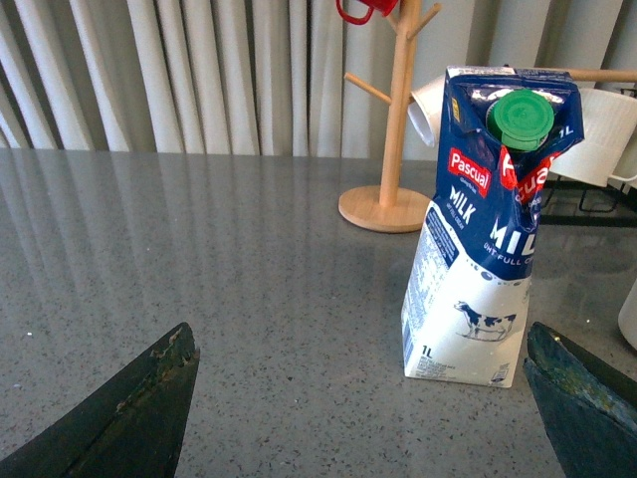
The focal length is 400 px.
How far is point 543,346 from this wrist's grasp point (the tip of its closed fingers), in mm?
44

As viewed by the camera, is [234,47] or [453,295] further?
[234,47]

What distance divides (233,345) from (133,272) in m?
0.15

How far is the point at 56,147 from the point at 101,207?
1.071ft

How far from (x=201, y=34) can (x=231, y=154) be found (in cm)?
20.1

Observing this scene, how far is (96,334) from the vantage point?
0.31m

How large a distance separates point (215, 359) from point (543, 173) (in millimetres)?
243

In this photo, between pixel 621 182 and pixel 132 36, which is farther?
pixel 132 36

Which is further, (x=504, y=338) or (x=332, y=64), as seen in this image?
(x=332, y=64)

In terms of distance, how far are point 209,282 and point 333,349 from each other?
5.68 inches

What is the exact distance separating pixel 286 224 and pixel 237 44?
33.4 centimetres

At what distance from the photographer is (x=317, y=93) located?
66.7 centimetres

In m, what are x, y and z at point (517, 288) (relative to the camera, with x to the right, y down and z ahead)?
(0.105, 0.023, 0.209)

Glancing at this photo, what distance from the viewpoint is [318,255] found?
43.1 centimetres

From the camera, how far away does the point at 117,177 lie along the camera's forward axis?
0.62 meters

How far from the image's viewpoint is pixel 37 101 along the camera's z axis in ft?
2.28

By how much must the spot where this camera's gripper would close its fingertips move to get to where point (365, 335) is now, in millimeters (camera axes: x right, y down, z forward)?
(29, 52, 222)

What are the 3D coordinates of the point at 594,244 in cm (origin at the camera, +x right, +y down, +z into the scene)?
(33.1, -0.1, 47.2)

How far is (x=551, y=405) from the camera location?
3.49 inches

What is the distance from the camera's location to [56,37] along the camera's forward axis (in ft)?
2.11

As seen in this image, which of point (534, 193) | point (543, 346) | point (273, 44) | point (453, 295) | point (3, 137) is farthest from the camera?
point (3, 137)

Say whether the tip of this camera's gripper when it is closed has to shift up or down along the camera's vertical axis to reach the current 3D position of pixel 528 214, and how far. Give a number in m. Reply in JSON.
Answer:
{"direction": "up", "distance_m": 0.036}

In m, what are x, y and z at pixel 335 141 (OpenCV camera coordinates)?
(0.031, -0.187, 0.717)

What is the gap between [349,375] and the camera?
0.933ft

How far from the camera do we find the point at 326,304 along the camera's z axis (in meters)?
0.36

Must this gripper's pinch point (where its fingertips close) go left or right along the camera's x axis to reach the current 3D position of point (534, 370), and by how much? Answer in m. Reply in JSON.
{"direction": "right", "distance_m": 0.043}

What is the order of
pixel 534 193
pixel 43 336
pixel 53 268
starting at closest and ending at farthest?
pixel 534 193 < pixel 43 336 < pixel 53 268
